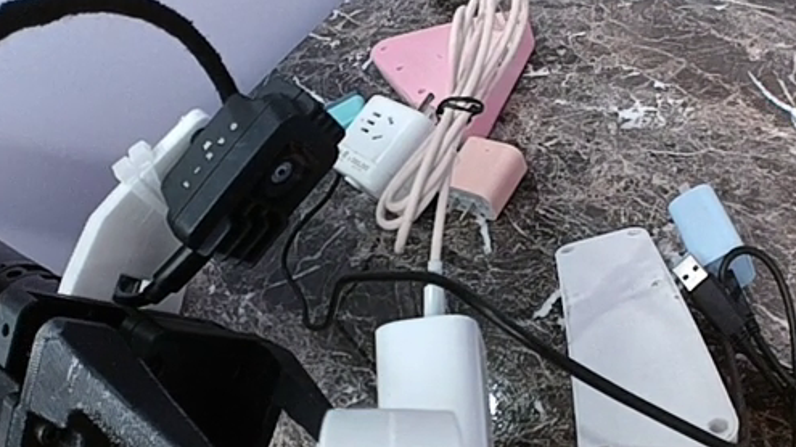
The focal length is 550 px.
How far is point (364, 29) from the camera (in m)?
0.536
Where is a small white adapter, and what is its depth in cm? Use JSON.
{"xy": [389, 131], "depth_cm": 32.9}
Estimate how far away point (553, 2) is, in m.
0.431
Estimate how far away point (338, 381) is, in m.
0.327
